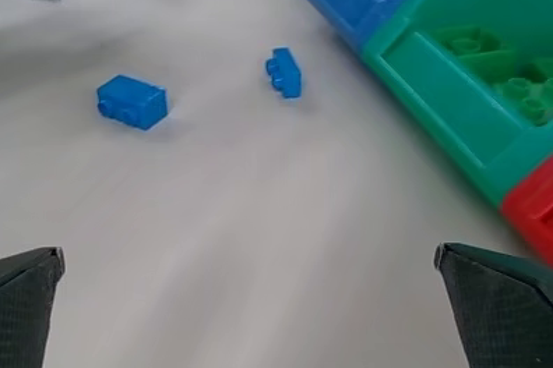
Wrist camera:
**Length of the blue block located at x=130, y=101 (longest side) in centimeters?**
I'd put the blue block located at x=130, y=101 at 3.6 cm.

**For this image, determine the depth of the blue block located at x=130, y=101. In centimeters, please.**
The depth is 27.4 cm.

